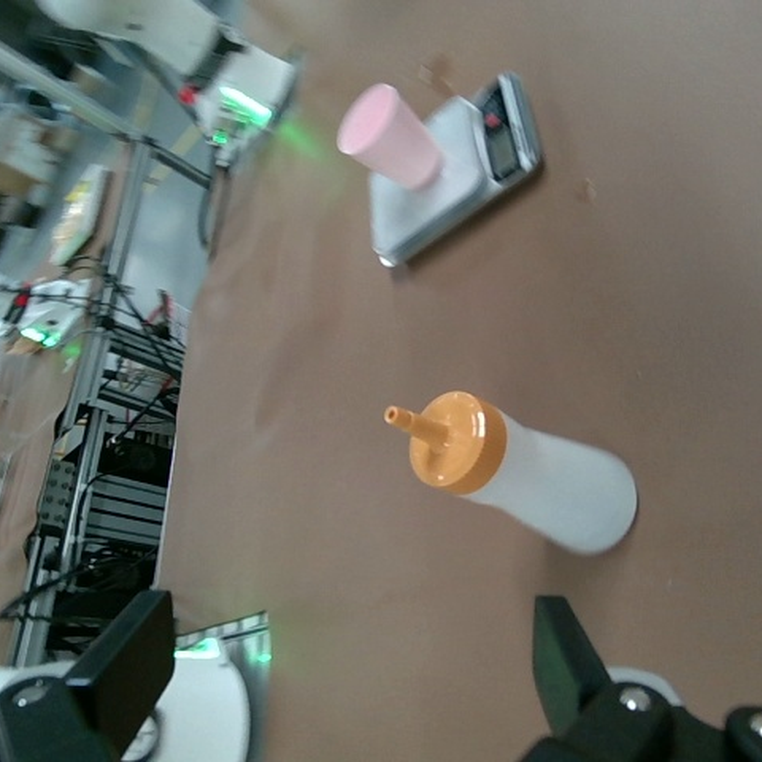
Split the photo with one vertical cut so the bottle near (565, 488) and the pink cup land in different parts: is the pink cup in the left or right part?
Left.
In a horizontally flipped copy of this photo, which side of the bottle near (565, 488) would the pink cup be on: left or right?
Right.
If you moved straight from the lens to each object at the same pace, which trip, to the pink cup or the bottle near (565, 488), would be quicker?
The bottle.
